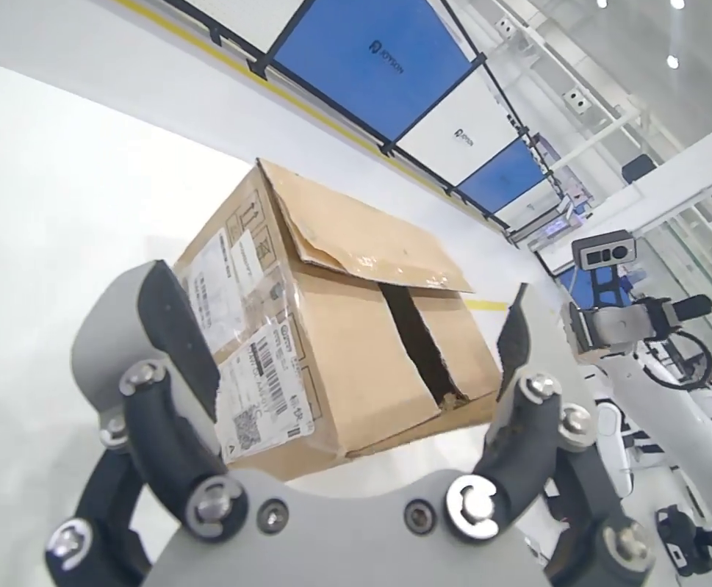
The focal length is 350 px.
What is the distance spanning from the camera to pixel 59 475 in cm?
22.7

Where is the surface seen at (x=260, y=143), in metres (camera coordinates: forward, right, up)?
(1.804, -0.508, 0.801)

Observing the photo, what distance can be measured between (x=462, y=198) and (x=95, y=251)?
4.505m

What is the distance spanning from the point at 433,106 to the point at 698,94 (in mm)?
4078

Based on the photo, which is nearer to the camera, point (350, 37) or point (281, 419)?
point (281, 419)

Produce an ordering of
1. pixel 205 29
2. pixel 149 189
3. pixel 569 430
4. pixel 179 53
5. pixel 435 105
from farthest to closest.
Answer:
pixel 435 105 → pixel 205 29 → pixel 179 53 → pixel 149 189 → pixel 569 430

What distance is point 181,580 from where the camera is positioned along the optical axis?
55 millimetres

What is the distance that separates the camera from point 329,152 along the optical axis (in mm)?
2404

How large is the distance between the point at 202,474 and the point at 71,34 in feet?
6.089

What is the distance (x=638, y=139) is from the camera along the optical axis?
4.767 m

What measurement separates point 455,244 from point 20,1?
324.4 centimetres

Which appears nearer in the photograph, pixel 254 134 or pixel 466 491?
pixel 466 491

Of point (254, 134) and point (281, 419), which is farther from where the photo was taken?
point (254, 134)

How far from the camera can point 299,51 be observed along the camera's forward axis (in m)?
2.198

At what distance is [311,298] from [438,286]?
0.192 metres

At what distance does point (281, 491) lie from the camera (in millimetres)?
65

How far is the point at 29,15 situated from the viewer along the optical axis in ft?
3.527

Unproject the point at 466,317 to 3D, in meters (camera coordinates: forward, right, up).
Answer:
(0.466, 0.145, -0.031)

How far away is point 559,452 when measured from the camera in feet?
0.267

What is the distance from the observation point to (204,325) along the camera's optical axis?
1.041 ft

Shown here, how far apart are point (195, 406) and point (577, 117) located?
6494 millimetres

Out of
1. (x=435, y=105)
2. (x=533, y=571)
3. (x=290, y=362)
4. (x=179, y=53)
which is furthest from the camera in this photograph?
(x=435, y=105)

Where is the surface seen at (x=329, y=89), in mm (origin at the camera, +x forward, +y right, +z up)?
(2528, -198, 1543)
